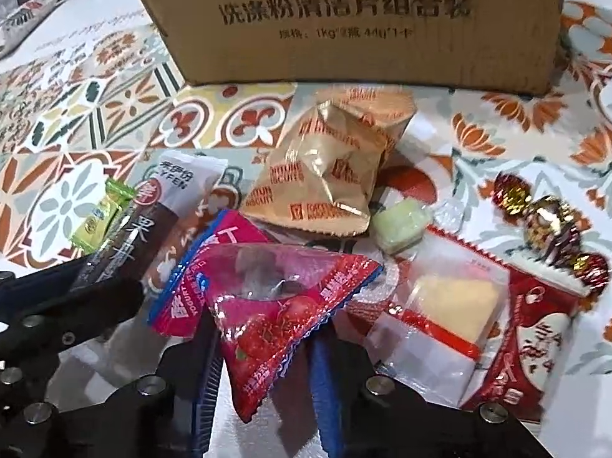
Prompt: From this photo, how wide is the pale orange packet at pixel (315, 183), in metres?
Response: That'd be about 0.044 m.

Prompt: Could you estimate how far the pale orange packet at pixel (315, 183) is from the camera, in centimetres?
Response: Close to 13.9 cm.

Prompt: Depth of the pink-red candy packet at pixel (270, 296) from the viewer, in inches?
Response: Maybe 4.0 in.

